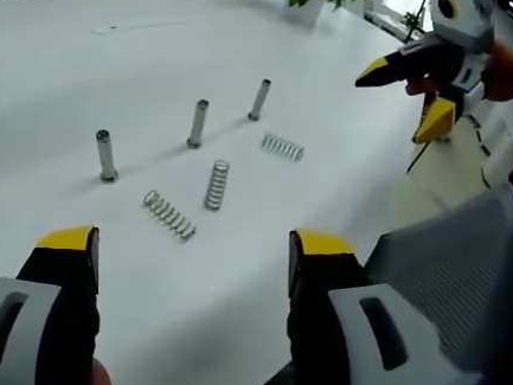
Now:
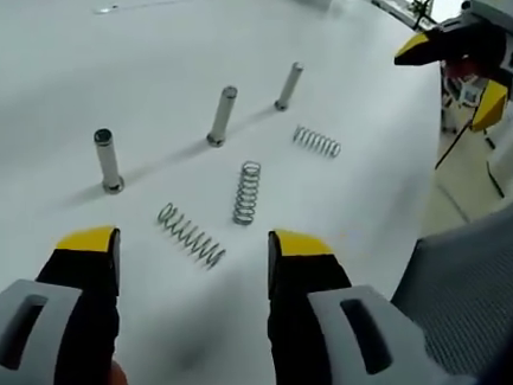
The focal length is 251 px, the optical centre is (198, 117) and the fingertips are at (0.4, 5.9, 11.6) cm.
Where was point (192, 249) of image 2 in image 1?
[170, 227]
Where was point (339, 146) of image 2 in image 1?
[302, 151]
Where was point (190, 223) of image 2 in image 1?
[169, 206]
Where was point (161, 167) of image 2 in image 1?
[149, 166]
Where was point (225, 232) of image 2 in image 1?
[198, 215]
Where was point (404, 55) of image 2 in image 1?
[365, 78]
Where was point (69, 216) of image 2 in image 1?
[69, 203]
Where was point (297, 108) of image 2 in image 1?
[268, 119]
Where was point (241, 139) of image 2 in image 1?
[216, 143]
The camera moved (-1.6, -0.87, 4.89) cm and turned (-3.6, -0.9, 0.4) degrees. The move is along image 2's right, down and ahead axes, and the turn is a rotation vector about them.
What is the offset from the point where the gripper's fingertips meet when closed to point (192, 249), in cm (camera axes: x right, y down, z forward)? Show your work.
Match in image 1: (170, 227)
Lens distortion: too large to triangulate
Depth ≈ 15.3 cm
Right of the camera ≈ -0.4 cm
Down from the camera ≈ 8.9 cm
Offset = (right, down, depth) - fingertips = (-0.4, 8.9, 15.3) - (0.4, 5.9, 11.6) = (-0.8, 3.0, 3.7) cm
If I closed now, would that point be between the fingertips? no
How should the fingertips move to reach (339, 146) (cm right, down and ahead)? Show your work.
Match in image 1: (302, 151)
Lens distortion: too large to triangulate
Depth ≈ 23.5 cm
Right of the camera ≈ 14.9 cm
Down from the camera ≈ 3.0 cm
Offset = (right, down, depth) - fingertips = (14.9, 3.0, 23.5) - (0.4, 5.9, 11.6) = (14.5, -2.9, 11.9) cm
If I closed now, would that point be between the fingertips? no
